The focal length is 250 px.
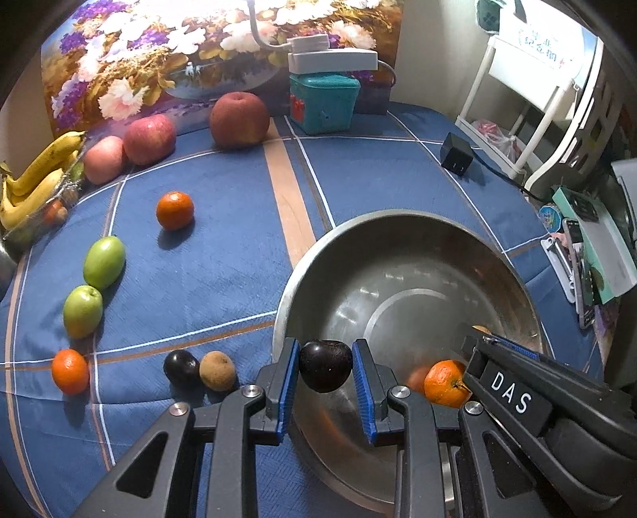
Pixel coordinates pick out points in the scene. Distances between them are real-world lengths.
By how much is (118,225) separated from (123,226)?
0.033ft

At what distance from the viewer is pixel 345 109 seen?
267mm

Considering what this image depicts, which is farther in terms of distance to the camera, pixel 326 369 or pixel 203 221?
pixel 203 221

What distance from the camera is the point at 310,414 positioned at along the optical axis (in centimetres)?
12.7

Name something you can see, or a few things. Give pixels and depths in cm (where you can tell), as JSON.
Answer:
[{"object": "teal box", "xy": [323, 103], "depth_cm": 24.8}, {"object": "black charger", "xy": [457, 159], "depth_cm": 27.3}, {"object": "white rack", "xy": [529, 71]}, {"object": "steel bowl", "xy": [358, 234], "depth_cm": 18.0}, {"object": "blue checked tablecloth", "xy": [222, 262], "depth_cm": 18.5}, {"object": "flower painting", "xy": [179, 48]}]

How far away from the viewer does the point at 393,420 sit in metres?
0.067

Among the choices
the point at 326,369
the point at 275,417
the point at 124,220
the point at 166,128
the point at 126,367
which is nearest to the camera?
the point at 275,417

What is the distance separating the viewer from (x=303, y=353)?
0.363 feet

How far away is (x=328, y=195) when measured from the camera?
0.757ft

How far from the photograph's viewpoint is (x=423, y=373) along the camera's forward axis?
0.533 feet

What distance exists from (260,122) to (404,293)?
9.65 inches

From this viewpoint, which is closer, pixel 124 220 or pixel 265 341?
pixel 265 341

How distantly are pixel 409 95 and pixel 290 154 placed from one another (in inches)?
14.73

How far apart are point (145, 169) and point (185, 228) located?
14.6 centimetres

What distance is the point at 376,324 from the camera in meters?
0.177

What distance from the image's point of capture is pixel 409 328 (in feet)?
0.586

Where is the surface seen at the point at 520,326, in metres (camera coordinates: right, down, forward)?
(0.185, 0.043, 0.169)

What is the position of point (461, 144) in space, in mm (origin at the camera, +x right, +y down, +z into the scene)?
(204, -200, 275)
